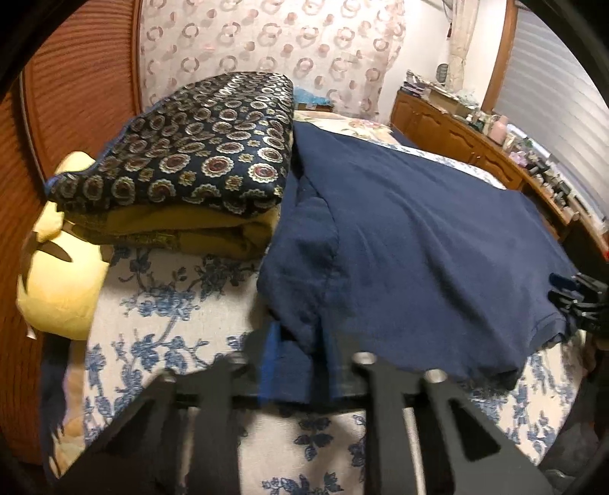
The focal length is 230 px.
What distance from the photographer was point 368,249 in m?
0.16

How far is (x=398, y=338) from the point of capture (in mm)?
128

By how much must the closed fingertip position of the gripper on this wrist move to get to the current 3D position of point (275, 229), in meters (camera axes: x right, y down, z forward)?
(-0.017, -0.049, 0.015)

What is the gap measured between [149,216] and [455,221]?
284 millimetres

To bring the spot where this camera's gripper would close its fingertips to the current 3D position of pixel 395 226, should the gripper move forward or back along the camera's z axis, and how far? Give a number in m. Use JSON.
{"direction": "forward", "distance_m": 0.051}

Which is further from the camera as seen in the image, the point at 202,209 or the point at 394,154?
the point at 394,154

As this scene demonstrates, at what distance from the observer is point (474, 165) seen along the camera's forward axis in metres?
1.19

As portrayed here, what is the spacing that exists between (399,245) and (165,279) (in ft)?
0.56

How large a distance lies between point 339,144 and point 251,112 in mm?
134

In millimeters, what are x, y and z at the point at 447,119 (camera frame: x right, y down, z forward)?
(1108, -1029, 1328)

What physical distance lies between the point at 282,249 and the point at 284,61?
81.08 inches

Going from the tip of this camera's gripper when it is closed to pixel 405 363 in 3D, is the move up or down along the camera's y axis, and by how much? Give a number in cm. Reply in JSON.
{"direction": "down", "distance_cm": 3.0}

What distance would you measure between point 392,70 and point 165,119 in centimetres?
237.5

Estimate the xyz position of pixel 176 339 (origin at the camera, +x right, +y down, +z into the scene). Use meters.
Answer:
(-0.071, 0.048, 0.113)

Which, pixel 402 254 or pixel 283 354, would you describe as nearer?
pixel 283 354

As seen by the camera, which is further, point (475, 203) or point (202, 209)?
point (475, 203)

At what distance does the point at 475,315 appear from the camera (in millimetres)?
140

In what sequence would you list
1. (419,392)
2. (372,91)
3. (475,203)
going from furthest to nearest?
(372,91) → (475,203) → (419,392)

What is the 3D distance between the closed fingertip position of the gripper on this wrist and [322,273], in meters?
0.03

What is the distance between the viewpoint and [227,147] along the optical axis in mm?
128

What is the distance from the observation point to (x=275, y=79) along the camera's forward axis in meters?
0.26

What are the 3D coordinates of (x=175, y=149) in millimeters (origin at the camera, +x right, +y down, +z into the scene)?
(-82, -66, 124)

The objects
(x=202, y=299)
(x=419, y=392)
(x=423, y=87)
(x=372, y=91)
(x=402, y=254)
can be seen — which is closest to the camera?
(x=419, y=392)

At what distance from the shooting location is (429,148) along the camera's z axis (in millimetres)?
1603

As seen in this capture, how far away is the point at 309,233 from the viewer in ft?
0.47

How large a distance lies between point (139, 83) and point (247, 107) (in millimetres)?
1111

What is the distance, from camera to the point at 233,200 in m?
0.12
